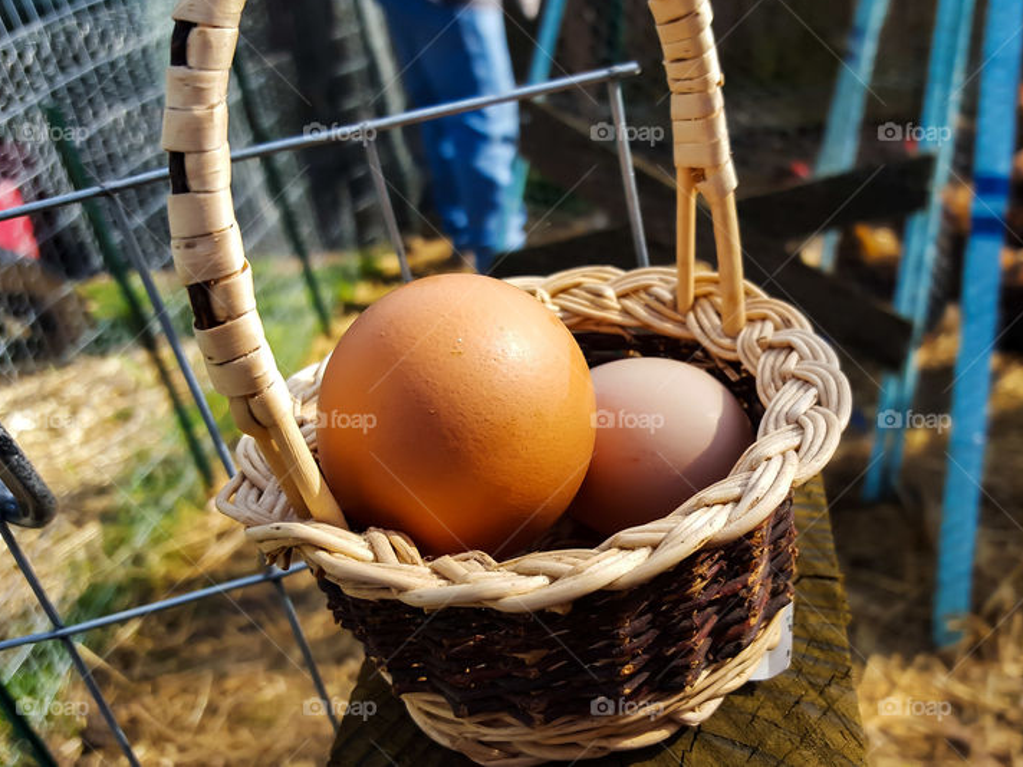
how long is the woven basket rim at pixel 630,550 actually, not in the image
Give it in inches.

3.9

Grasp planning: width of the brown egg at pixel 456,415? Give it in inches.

2.0

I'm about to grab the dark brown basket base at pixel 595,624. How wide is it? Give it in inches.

2.9

